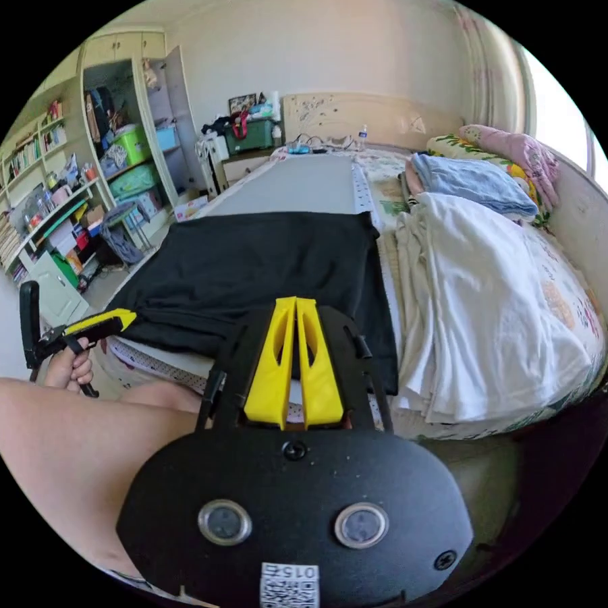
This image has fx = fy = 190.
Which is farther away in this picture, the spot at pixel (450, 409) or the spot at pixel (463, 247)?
The spot at pixel (463, 247)
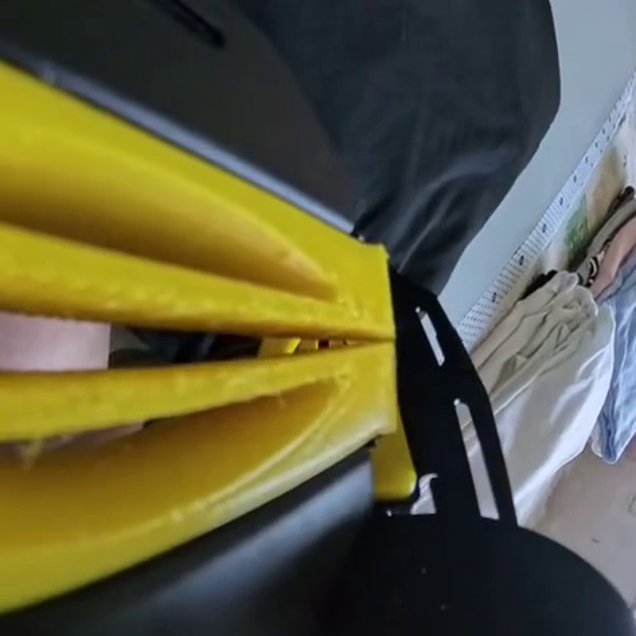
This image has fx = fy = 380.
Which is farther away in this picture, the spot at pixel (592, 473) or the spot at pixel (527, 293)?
The spot at pixel (592, 473)
